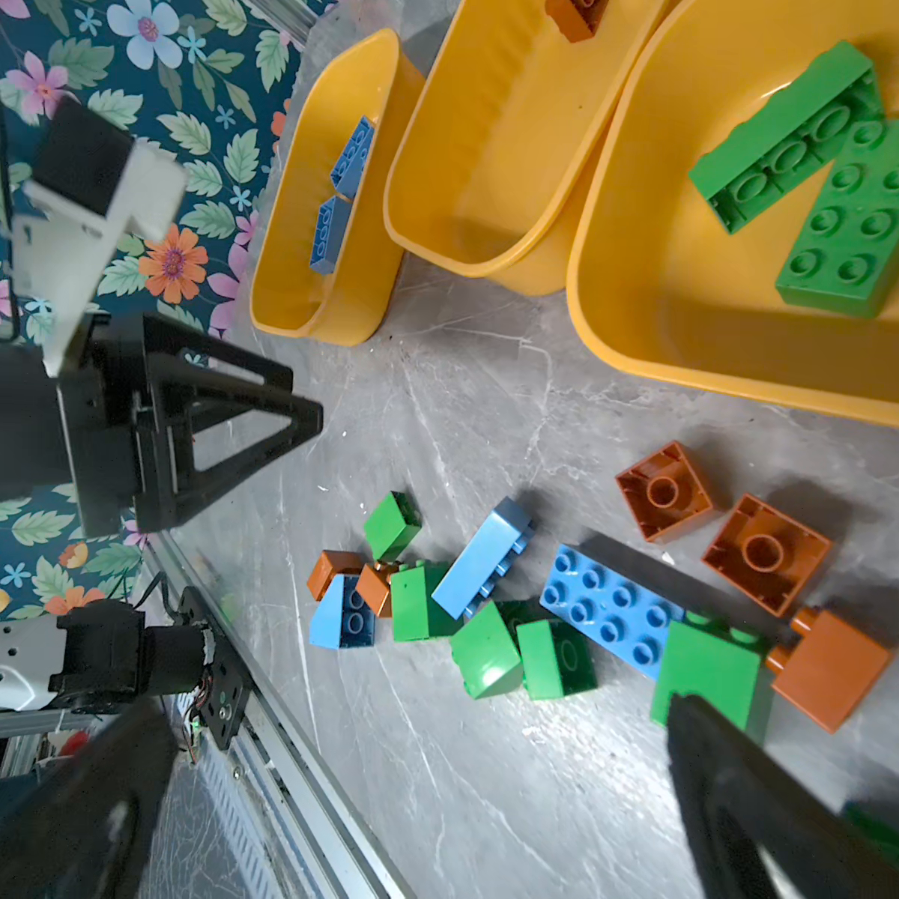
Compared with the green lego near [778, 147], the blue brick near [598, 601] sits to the left in the photo.
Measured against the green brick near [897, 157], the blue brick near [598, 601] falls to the left in the image.
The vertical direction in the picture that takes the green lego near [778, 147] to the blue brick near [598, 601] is down.
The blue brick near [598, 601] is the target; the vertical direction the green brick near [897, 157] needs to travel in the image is down.
